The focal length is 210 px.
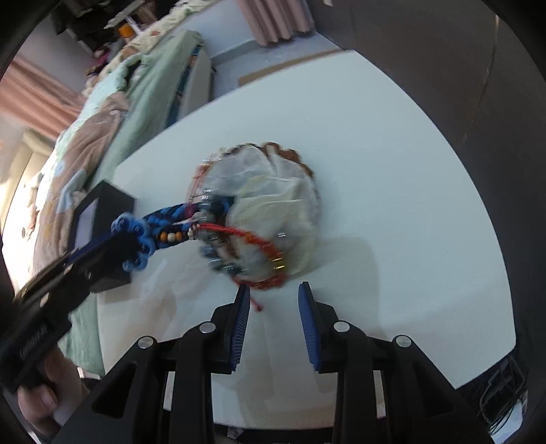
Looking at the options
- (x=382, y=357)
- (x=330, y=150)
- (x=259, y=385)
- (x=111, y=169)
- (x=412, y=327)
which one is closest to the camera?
(x=382, y=357)

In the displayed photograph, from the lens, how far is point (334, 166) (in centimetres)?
15.0

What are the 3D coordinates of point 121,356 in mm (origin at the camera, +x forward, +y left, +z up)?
(170, 181, -146)

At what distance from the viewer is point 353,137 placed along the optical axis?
151mm

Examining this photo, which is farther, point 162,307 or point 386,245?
point 162,307

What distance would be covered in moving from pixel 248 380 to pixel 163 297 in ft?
0.354

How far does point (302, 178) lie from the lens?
12.7 centimetres

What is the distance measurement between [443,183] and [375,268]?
84mm

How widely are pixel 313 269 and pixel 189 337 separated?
89 mm

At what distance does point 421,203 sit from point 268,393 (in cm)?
16.9

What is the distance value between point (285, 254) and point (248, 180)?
0.050m

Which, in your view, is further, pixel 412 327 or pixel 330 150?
pixel 330 150

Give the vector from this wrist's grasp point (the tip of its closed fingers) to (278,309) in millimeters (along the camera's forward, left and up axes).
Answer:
(5, -3, -14)

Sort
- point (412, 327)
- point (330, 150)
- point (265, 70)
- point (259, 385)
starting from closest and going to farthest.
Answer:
1. point (412, 327)
2. point (259, 385)
3. point (330, 150)
4. point (265, 70)

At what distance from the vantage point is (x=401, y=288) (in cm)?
10.9

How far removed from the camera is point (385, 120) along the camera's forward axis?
144 mm

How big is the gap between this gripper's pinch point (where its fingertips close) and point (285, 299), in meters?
0.011

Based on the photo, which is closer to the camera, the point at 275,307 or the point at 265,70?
the point at 275,307

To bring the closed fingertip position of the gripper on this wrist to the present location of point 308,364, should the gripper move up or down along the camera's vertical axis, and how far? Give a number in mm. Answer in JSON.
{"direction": "down", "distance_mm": 47}

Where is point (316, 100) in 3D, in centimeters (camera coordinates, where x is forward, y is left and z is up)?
(17.8, -4.4, 13.5)

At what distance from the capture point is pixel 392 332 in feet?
0.337

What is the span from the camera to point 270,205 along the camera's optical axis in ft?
0.371

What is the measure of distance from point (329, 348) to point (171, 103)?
76.8 centimetres

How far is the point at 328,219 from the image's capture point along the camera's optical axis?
14.0 centimetres

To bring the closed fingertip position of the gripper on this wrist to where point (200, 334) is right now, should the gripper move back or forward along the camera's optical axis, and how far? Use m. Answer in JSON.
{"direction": "back", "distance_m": 0.058}

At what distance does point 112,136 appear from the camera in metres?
0.390

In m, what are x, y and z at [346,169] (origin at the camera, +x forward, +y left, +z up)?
(0.146, -0.055, 0.048)
